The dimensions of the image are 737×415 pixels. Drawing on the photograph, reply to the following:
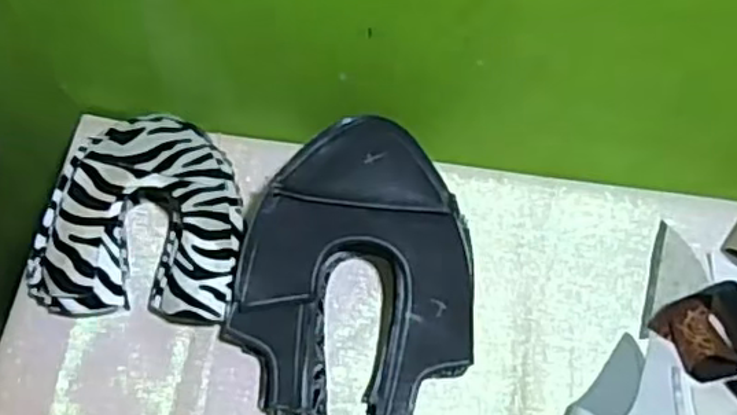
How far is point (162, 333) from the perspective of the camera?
0.669 metres

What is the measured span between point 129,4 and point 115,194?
153 millimetres

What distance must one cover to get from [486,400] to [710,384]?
0.612 feet

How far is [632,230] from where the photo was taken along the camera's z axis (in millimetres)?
734

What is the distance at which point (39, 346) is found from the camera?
25.72 inches

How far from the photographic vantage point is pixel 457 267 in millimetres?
647

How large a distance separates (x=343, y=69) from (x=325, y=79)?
0.022 m

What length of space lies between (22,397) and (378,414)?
0.934ft

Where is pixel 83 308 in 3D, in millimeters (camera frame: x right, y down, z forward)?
(-229, 81, 638)

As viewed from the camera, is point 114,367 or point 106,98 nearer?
point 114,367

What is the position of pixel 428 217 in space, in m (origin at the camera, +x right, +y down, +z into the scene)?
(0.049, 0.008, 0.648)

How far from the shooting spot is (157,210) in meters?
0.717

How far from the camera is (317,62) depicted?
65.3 centimetres

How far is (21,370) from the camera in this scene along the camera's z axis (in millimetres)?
647

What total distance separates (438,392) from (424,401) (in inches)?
0.54

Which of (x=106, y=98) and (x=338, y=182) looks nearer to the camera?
(x=338, y=182)

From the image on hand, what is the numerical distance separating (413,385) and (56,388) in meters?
0.285

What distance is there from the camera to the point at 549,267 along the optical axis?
0.717 metres

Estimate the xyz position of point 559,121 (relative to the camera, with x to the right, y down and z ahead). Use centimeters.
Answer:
(16.0, -7.2, 67.5)

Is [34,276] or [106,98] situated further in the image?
[106,98]

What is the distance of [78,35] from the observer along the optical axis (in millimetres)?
672
